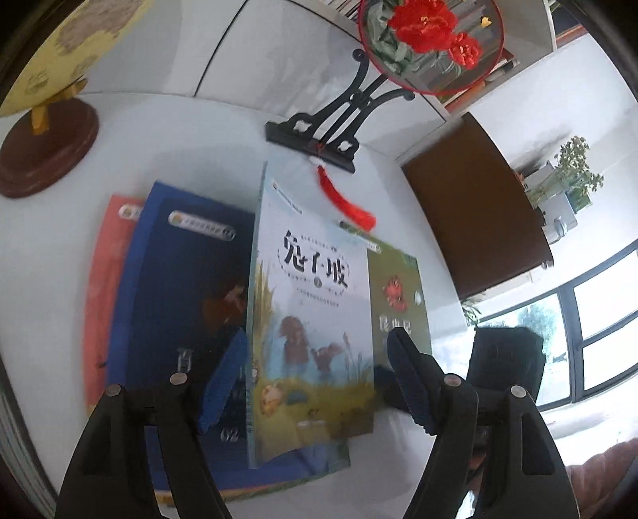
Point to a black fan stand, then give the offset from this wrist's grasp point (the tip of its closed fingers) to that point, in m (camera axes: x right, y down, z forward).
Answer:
(319, 136), offset (0.005, -0.232, 0.207)

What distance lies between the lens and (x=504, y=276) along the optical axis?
0.408m

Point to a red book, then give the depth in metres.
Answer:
(108,272), 0.123 metres

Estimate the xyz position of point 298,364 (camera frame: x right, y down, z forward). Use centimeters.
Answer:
(-1.3, 7.4, 17.5)

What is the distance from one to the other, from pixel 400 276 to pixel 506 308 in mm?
1687

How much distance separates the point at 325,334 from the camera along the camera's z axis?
0.673 feet

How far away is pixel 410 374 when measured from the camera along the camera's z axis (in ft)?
0.267

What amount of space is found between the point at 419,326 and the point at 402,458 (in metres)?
0.186

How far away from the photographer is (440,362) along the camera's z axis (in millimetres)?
339

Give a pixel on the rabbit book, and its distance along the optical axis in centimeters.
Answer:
(315, 304), 20.9 centimeters

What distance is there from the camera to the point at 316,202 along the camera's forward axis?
11.74 inches

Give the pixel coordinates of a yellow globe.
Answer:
(52, 60)

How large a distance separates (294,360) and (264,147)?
25.0cm

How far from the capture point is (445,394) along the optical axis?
6.5 centimetres

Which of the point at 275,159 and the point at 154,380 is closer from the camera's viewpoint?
the point at 154,380

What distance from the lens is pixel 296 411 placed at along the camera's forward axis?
15.9cm

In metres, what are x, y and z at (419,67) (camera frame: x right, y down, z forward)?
(0.132, -0.253, 0.215)

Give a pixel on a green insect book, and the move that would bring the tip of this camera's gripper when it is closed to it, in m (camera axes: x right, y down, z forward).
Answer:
[399,296], offset (0.114, 0.006, 0.191)

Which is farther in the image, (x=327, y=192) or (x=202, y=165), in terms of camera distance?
(x=327, y=192)

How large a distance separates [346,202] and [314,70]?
20.6 centimetres

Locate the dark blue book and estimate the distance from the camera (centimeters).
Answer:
(188, 280), 15.6 centimeters

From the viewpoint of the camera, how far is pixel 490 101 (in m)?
0.372
